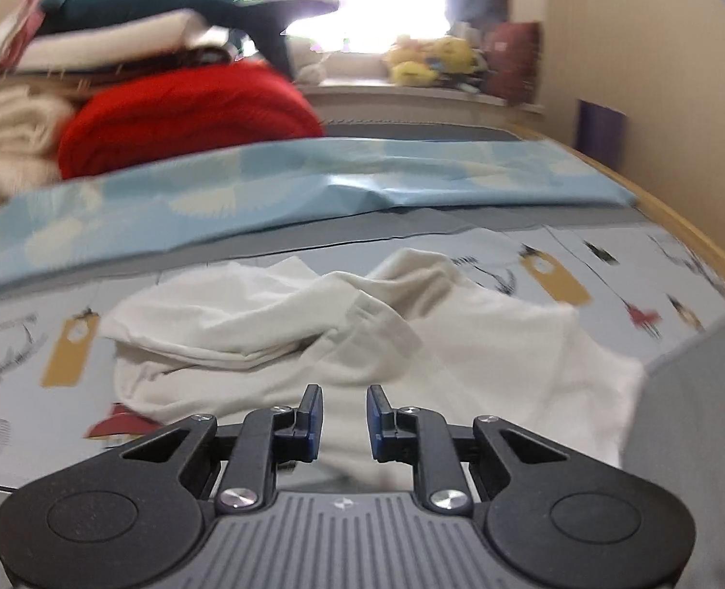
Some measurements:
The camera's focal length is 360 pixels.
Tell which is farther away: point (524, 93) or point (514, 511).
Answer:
point (524, 93)
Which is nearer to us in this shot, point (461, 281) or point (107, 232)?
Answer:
point (461, 281)
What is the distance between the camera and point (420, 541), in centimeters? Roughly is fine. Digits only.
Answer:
5
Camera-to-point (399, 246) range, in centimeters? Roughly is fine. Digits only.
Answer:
49
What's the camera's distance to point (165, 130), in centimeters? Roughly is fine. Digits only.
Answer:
55
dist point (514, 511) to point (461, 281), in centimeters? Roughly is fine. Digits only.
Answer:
28
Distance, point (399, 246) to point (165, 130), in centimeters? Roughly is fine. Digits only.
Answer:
49
